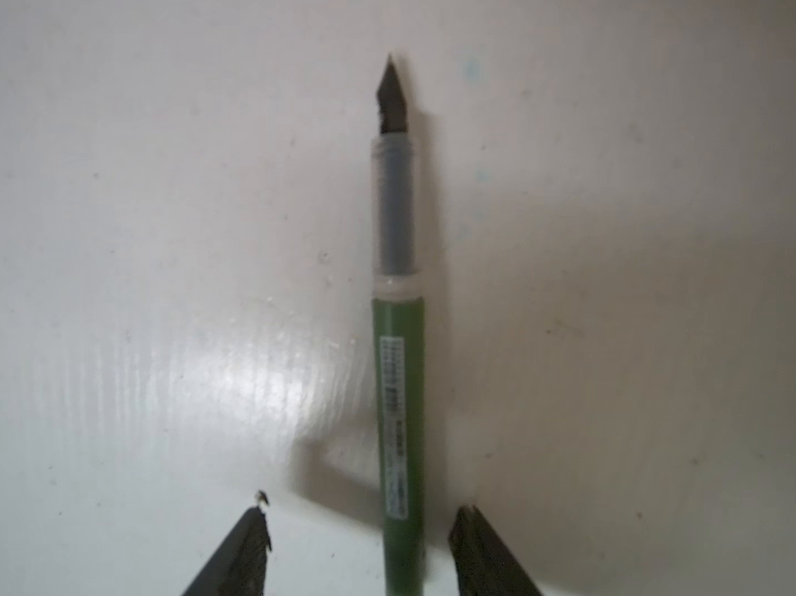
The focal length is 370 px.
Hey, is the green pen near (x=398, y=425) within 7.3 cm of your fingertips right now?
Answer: yes
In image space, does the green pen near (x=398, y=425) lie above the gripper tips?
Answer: yes
